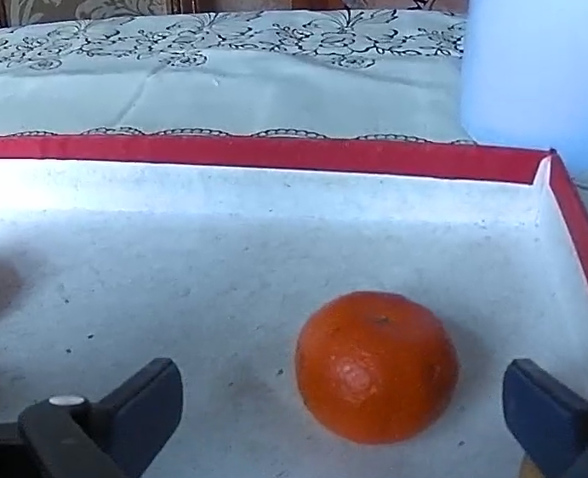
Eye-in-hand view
Find the distance between the point at [29, 389] and the point at [317, 470].
a) 0.054 m b) 0.173 m c) 0.097 m
c
How far is it from the point at [414, 239] over to the point at [23, 469]?
a) 0.289 m b) 0.182 m
b
Measure the straight-line distance from the point at [142, 156] to the point at [129, 159].
0.006 m
How much farther from the camera is the point at [62, 73] than the point at [29, 389]?
a) 1.561 m b) 0.843 m c) 0.245 m d) 0.455 m
c
How far into the scene is the point at [129, 159], counting from the camera?
a) 0.259 m b) 0.502 m
a
Give me the depth of the point at [317, 470].
a) 0.087 m b) 0.163 m c) 0.047 m
b
